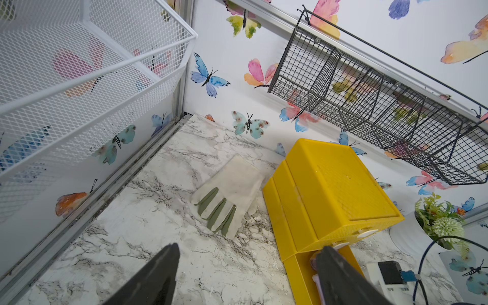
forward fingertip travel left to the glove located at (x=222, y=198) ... 0.315 m.
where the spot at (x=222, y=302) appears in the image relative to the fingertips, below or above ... Below.
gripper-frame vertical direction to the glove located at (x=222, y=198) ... Down.
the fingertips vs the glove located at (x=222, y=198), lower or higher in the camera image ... Lower.
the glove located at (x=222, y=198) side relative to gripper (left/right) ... Left.
